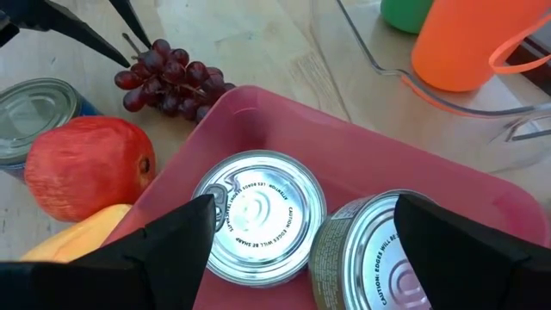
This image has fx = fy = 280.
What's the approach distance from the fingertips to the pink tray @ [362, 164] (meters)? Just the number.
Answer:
0.065
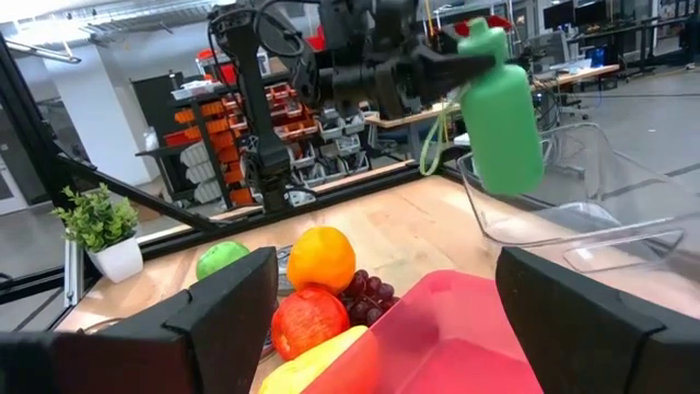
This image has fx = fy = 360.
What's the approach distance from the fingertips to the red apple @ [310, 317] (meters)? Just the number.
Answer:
0.154
